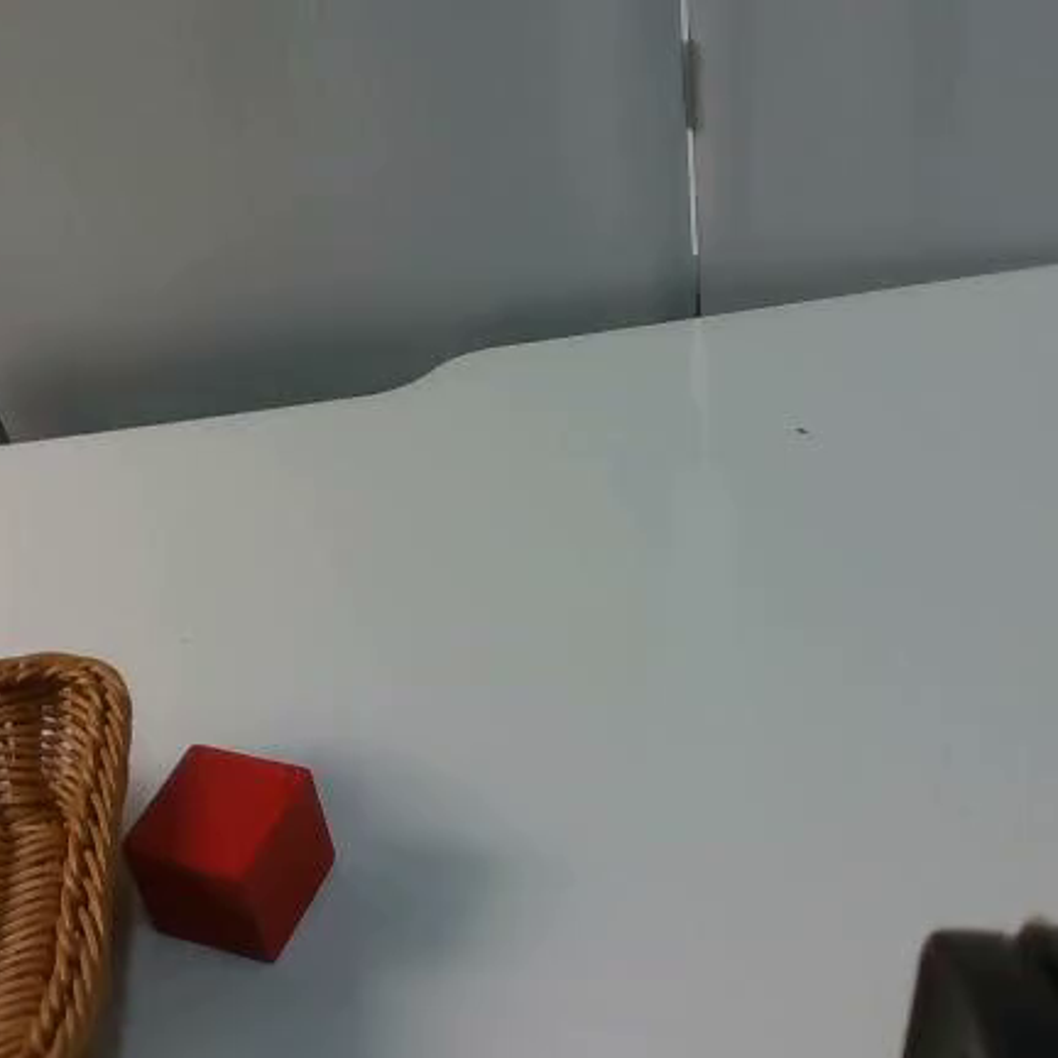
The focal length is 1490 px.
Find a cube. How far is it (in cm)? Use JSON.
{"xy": [226, 848], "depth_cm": 49.1}
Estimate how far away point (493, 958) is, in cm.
50.1
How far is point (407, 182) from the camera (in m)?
0.772
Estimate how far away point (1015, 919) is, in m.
0.482
